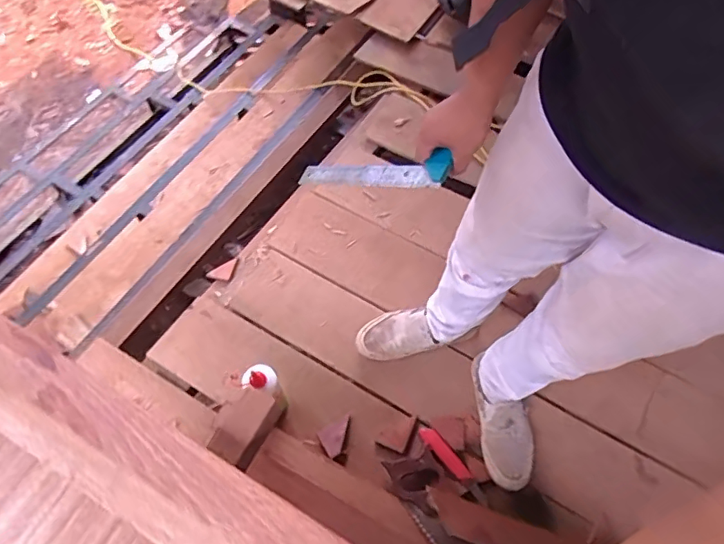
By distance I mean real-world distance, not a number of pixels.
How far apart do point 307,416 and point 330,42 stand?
1575 mm

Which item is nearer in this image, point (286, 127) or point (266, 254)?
point (266, 254)

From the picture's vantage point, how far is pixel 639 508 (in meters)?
1.010

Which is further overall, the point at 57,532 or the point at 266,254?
the point at 266,254

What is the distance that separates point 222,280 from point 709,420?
1188 mm

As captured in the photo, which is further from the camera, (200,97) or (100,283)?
(200,97)

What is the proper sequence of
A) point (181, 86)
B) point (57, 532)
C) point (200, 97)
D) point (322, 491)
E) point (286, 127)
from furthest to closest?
point (181, 86) > point (200, 97) > point (286, 127) > point (322, 491) > point (57, 532)

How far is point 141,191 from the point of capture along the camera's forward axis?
5.794 feet

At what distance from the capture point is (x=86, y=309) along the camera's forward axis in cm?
149.2

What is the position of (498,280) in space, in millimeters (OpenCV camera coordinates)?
(212, 13, 803)

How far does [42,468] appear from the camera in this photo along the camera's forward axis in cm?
60.6

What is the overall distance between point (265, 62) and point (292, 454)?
1596mm

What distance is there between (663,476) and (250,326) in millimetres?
935

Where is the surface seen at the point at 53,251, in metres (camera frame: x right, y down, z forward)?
(-1.037, -0.068, 1.730)

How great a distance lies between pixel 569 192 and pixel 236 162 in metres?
1.379

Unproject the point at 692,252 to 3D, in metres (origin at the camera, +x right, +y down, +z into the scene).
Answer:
(0.334, -0.020, 0.521)

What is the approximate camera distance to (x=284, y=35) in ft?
7.264

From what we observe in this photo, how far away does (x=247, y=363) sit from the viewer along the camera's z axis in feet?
3.845

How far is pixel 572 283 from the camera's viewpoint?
28.26 inches

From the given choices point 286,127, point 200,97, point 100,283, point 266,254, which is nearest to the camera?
point 266,254

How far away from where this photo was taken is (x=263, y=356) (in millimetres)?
1180

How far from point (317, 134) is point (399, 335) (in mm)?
791

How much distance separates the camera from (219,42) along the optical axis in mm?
2565
